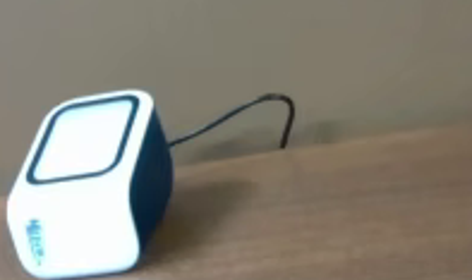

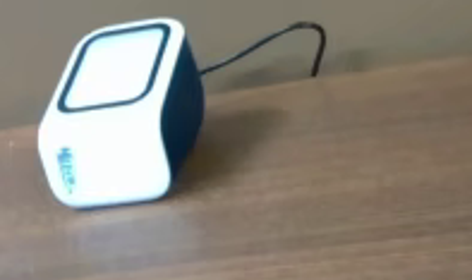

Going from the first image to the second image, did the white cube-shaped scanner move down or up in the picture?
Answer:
Up
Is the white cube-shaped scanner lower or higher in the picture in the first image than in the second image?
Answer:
Lower
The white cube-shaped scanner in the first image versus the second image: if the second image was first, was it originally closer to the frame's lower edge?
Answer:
No
